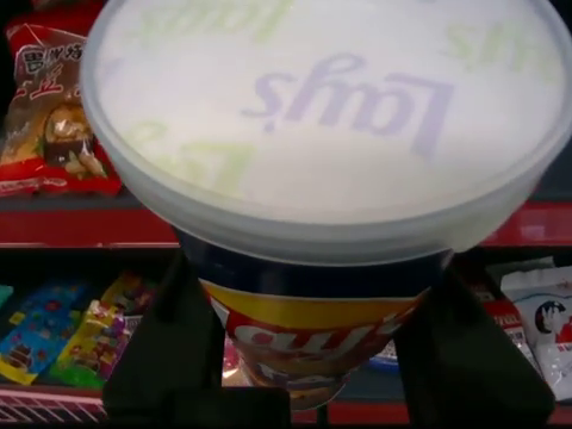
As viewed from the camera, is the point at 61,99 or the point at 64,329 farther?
the point at 64,329

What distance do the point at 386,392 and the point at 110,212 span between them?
51.9 cm

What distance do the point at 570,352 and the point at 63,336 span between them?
3.044 feet

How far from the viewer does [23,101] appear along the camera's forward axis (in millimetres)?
454

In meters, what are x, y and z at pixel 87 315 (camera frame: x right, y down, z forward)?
(-0.406, 0.207, 0.767)

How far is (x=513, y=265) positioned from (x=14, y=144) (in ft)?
2.801

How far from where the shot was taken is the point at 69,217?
396 mm

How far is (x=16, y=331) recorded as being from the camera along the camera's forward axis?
75.8 cm

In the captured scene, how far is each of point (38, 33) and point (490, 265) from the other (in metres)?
0.866

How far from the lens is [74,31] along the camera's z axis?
476mm

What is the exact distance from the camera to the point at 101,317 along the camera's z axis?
2.514 feet

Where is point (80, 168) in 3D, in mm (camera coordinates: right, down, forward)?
(-224, -50, 412)

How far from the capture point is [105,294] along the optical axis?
2.639 ft

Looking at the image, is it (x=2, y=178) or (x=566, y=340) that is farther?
(x=566, y=340)

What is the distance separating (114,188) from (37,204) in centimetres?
9.0

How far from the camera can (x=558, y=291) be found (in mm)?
714

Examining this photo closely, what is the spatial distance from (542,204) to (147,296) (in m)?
0.728

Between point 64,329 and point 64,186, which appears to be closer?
point 64,186

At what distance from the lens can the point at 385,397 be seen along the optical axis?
0.628m

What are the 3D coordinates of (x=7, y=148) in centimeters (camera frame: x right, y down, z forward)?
(-32.5, -7.7, 43.7)

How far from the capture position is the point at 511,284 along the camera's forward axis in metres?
0.721
